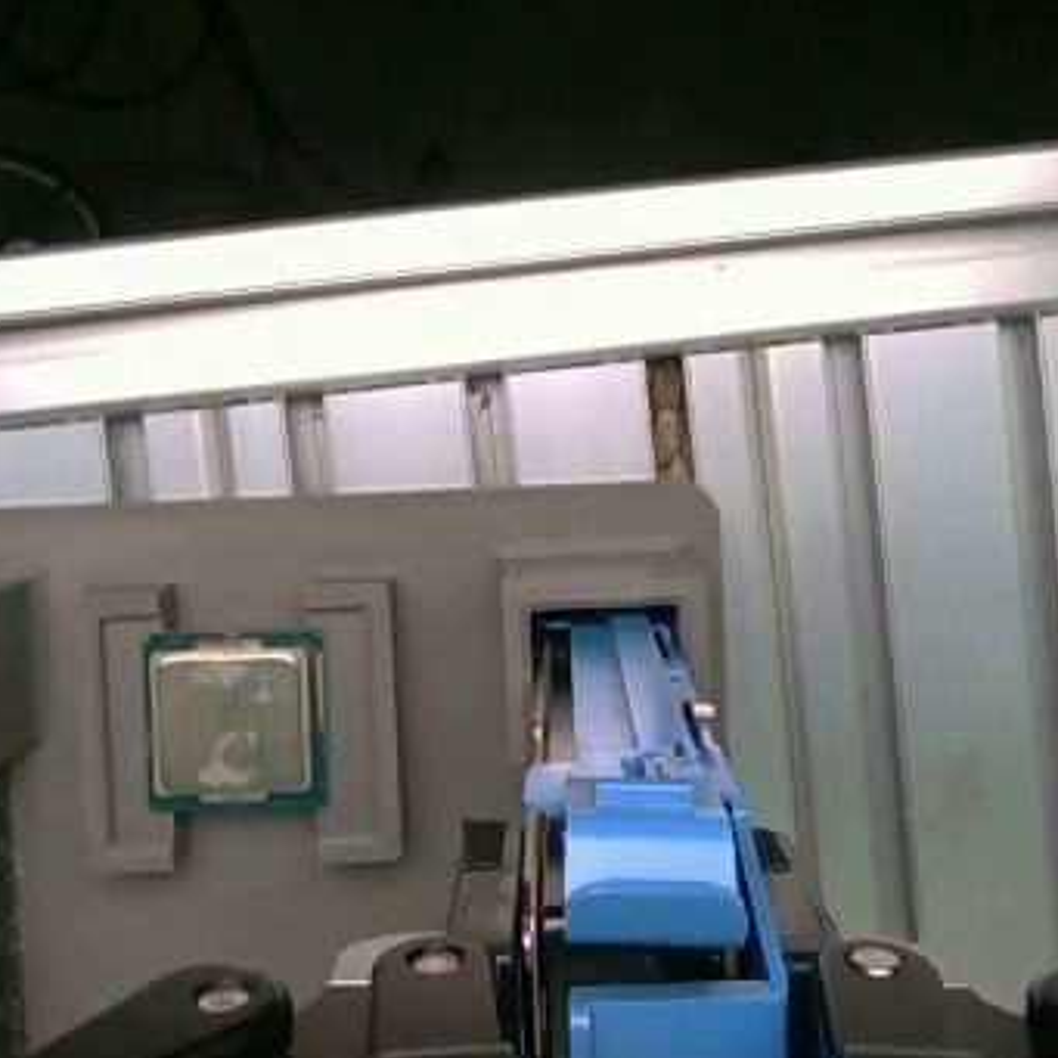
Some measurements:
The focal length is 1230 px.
1. Swinging the camera to the right, is the processor chip at <234, 718> lost from view later or earlier than the middle of the current shot?
Earlier
2. If a bug swapped left and right in a detector, which object would it wrongly call the right one, the disk or the grey holder block at <414, 569>?
The grey holder block
3. For the grey holder block at <414, 569> and the disk to be equally far from the camera by moving only the grey holder block at <414, 569>, should the grey holder block at <414, 569> go toward the camera or away from the camera?
Toward the camera
4. If this photo were rotated 180 degrees, which would then sit nearer the bottom edge, the grey holder block at <414, 569> or the disk?
The grey holder block
5. After an up-down flip of the picture, where would the grey holder block at <414, 569> sit relative to the disk: left or right?
Left
6. If a sonar at the camera pinged, whose echo would come back first, the disk or the processor chip at <234, 718>?
The disk
